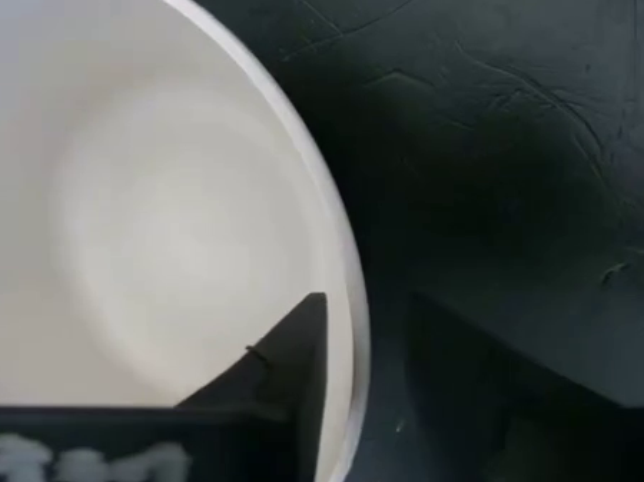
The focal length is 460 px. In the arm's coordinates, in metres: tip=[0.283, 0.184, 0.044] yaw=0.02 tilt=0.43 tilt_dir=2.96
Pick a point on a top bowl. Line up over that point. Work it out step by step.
Top bowl: pixel (105, 222)
Where the gripper would land: (415, 244)
Gap right in the picture ≈ -0.129 m
Gap up in the picture ≈ -0.002 m
Picture right, in the arm's axes = (cos(yaw), sin(yaw)) = (cos(0.02), sin(0.02)) = (1.000, 0.020)
Picture up, in the arm's axes = (-sin(yaw), cos(yaw)) = (-0.020, 1.000)
Move = gap right × picture right + gap up × picture up = -0.129 × (1.000, 0.020) + (-0.002) × (-0.020, 1.000) = (-0.129, -0.005) m
New position = tip + move = (0.283, 0.184) + (-0.129, -0.005) = (0.154, 0.179) m
Distance to move = √((-0.129)² + (-0.005)²) = 0.129 m
Lined up already (within 0.02 m)? 0.129 ≥ 0.02, so no
